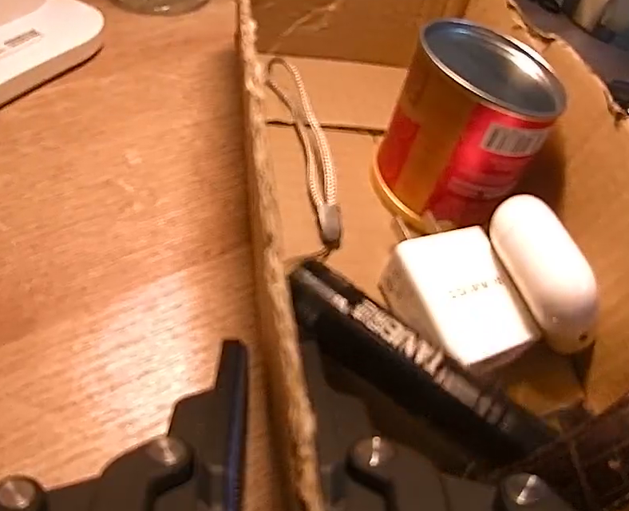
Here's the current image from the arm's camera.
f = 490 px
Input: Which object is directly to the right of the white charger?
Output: The rounded white case
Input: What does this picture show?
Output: A gripper is over the edge of a cardboard box on a wooden table, with a red and gold can, a white charger, a rounded white case and a black cylinder with a wrist strap beside it in the box.
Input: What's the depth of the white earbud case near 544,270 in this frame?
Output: 132 mm or so.
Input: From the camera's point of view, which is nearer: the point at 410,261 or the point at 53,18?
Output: The point at 410,261 is in front.
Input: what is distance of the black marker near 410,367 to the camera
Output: 114 mm.
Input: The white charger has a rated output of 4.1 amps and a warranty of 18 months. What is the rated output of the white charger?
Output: The white charger has a rated output of 4.1 amps.
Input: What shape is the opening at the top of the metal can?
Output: Round
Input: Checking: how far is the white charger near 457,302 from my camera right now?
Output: 134 mm.
